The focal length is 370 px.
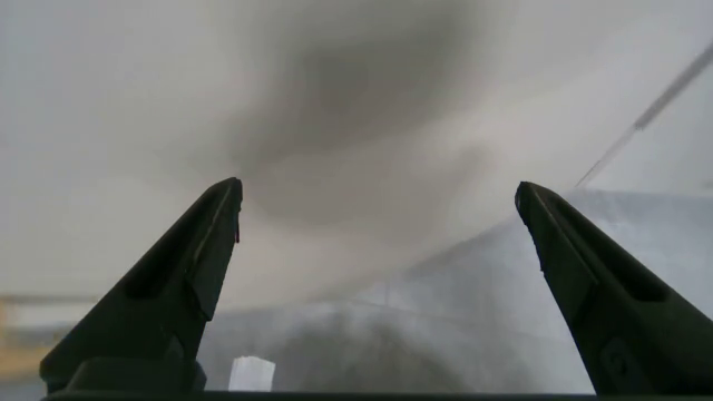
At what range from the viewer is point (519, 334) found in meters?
0.601

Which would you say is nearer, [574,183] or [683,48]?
[683,48]

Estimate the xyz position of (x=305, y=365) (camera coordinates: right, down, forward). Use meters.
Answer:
(-0.095, 0.327, 0.716)

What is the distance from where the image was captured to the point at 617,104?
0.299m

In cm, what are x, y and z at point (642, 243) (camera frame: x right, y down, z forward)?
(45.6, 6.9, 57.2)

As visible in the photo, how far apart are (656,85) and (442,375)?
535 mm

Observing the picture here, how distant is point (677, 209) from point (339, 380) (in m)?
0.638

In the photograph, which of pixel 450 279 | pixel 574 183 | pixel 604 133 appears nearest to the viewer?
pixel 604 133

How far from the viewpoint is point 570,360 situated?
1.869 ft

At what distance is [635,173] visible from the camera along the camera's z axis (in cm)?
44.0

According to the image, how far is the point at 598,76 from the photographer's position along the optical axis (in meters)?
0.266

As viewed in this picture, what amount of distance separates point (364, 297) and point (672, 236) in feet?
1.679

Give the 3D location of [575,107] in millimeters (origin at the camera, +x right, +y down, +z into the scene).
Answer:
(190, -79, 311)

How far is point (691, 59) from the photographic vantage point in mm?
236

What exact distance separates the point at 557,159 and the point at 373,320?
0.432 metres

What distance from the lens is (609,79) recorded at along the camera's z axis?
26.7 centimetres

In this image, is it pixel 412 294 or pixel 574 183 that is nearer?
pixel 574 183

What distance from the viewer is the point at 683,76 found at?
0.253 metres

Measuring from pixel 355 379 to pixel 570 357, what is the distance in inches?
14.38

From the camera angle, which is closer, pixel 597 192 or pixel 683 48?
pixel 683 48

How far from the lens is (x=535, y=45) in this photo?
24.3 centimetres

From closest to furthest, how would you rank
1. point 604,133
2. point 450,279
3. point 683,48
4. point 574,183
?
1. point 683,48
2. point 604,133
3. point 574,183
4. point 450,279

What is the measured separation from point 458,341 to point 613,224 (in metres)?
0.320
